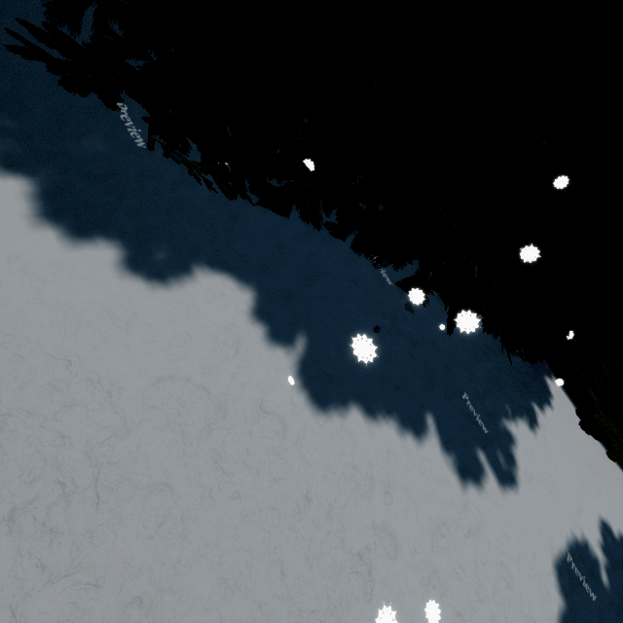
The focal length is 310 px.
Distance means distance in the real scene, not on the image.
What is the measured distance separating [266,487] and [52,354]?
1.87 meters

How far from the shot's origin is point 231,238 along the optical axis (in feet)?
11.4

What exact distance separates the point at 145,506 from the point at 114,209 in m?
2.47

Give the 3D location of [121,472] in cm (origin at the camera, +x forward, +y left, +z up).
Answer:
(209, 128, -108)

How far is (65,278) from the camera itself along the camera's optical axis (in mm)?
2408

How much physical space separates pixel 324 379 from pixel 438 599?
2.32 meters

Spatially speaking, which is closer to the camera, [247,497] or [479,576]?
[247,497]

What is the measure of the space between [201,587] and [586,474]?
683 cm

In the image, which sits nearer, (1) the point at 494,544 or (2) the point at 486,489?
(1) the point at 494,544

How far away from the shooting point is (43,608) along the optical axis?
167 centimetres

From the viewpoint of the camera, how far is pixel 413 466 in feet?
11.5

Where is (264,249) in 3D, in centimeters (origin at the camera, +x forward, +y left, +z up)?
(366, 56, 73)

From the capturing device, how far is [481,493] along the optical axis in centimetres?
392

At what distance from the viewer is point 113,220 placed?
2811 millimetres

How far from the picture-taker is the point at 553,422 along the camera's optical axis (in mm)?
5789

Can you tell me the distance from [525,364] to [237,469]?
6.08 metres

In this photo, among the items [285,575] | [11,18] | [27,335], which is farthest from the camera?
[11,18]

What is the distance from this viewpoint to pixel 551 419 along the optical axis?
229 inches

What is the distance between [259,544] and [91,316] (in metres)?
2.16

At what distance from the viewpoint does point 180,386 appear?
253 cm

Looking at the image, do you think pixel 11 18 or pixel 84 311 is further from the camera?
pixel 11 18

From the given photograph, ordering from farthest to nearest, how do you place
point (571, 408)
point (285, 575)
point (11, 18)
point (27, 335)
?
point (571, 408) → point (11, 18) → point (285, 575) → point (27, 335)

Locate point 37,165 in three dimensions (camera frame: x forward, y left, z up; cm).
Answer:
(266, 234, 124)
